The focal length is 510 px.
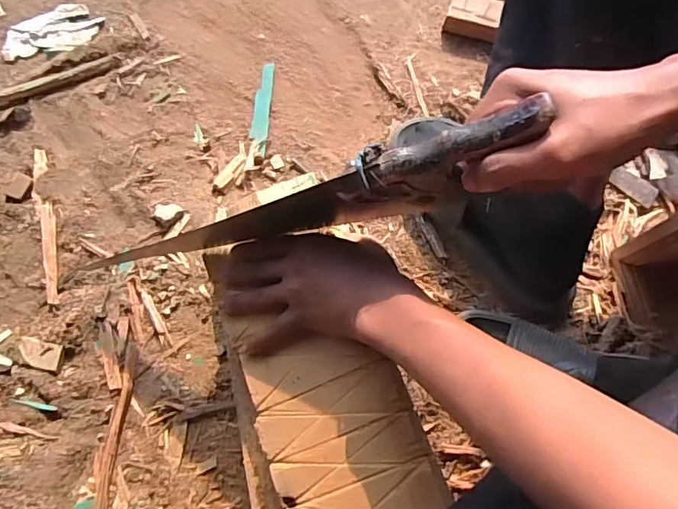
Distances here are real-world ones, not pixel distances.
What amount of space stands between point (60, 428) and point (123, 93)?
396mm

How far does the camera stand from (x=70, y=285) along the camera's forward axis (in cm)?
57.5

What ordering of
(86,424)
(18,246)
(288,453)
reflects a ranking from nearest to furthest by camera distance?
1. (288,453)
2. (86,424)
3. (18,246)

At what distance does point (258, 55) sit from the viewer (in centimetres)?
65.1

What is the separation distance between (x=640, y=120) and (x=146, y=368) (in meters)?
0.497

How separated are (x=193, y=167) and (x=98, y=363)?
24.2 centimetres

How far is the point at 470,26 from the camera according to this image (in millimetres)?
640

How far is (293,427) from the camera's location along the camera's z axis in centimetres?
40.9

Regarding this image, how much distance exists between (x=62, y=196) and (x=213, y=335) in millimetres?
250

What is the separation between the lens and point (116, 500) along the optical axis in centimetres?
50.5

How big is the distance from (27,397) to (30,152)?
0.288 metres

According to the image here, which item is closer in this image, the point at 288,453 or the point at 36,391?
the point at 288,453

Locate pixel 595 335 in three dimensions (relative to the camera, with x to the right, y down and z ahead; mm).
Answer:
(266, 84, 524)

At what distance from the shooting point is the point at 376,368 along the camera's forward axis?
387mm

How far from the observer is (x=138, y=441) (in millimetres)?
519

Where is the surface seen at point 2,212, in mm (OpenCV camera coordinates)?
(-385, -48, 584)

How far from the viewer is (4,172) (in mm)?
606

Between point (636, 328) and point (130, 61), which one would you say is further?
point (130, 61)

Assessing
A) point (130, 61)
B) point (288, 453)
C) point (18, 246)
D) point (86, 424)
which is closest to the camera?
point (288, 453)

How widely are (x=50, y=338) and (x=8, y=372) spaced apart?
0.053 metres

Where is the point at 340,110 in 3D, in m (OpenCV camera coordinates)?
(0.002, -0.180, 0.631)

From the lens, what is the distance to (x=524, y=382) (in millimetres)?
250

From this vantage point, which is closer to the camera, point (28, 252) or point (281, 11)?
point (28, 252)
